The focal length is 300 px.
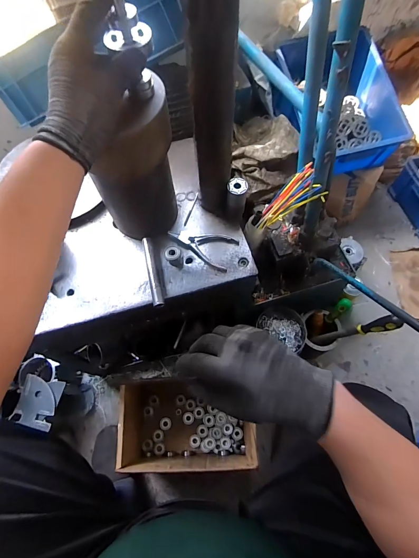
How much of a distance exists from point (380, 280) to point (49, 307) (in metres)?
1.003

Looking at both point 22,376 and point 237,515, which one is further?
point 22,376

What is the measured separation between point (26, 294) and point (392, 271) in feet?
3.636

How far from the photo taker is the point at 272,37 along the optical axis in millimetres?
931

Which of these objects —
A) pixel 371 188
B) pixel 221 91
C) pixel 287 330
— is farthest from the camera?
pixel 371 188

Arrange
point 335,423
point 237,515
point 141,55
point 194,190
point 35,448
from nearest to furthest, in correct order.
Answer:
point 335,423 < point 141,55 < point 237,515 < point 35,448 < point 194,190

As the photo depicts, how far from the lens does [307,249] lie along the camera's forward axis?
26.76 inches

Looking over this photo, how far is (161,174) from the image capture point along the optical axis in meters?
0.499

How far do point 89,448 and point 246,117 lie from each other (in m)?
1.071

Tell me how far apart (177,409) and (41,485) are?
1.427 ft

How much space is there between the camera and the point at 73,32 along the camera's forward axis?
0.976ft

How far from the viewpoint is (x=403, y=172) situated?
1.107m

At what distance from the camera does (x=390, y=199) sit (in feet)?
3.858

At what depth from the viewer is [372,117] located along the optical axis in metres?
0.974

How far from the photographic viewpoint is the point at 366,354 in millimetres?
928

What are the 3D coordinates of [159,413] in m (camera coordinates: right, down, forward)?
(-0.139, 0.377, 0.844)

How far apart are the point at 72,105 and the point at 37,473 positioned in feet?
1.679

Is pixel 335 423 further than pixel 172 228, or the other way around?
pixel 172 228

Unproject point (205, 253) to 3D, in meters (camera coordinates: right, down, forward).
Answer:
(-0.009, -0.049, 0.578)

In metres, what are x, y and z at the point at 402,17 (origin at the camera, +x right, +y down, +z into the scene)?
(0.661, -0.896, 1.035)

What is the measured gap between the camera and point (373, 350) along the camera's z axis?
0.929m

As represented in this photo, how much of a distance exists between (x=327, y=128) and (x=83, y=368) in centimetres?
85.4

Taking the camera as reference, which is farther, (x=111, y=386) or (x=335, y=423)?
(x=111, y=386)
